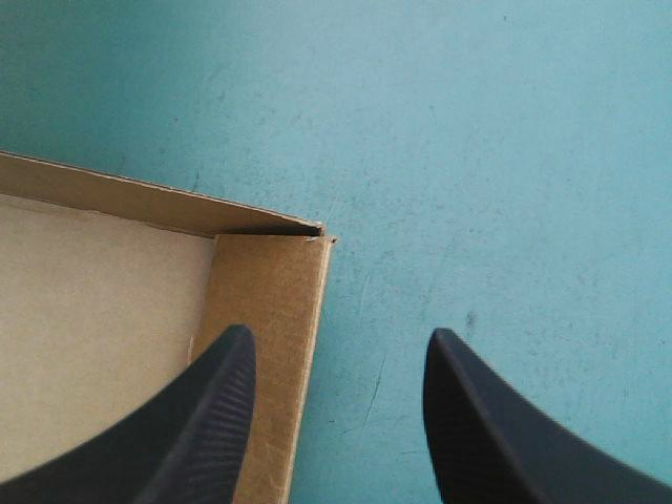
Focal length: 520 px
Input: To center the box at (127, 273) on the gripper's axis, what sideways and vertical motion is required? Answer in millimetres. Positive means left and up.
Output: 129, -66
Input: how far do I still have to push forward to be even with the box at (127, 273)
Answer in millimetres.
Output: 186
